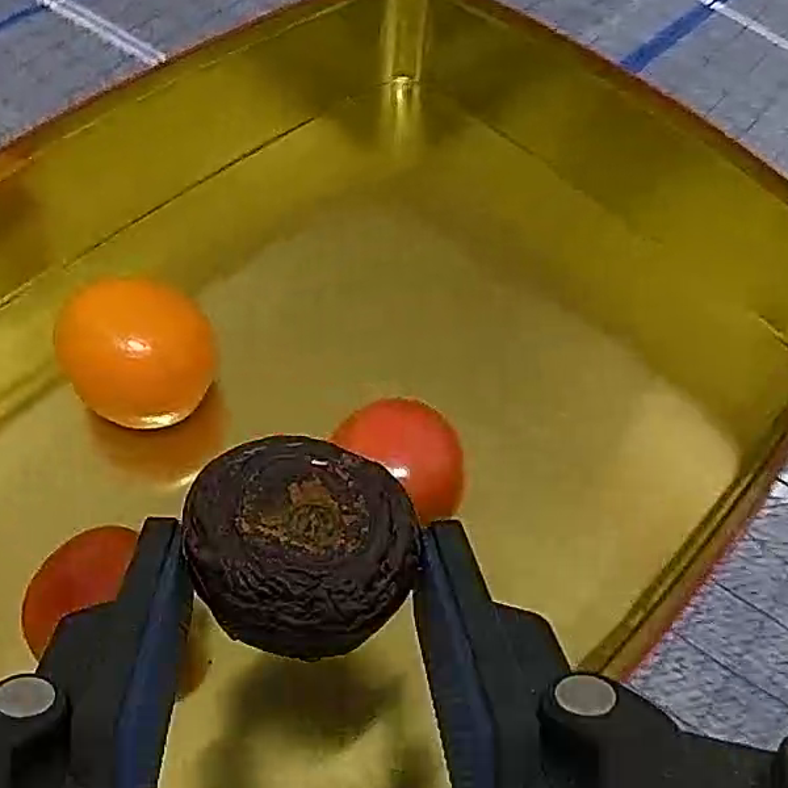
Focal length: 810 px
Query: In a photo editor, should I drag the dark wrinkled brown fruit @ 302,549 left or right to bring it horizontally closer to the orange fruit @ 131,352?
Result: left
Query: If the aim is to nudge the orange fruit @ 131,352 so it ends up further from the dark wrinkled brown fruit @ 302,549, should the gripper contact the orange fruit @ 131,352 on its left or right side from the camera's perspective?
Result: right
Query: Is it true that the dark wrinkled brown fruit @ 302,549 is closer to the camera than the orange fruit @ 131,352?
Result: yes
Query: If a banner gradually covered the image from the top down, which of the orange fruit @ 131,352 or the dark wrinkled brown fruit @ 302,549 would be hidden first?
Result: the orange fruit
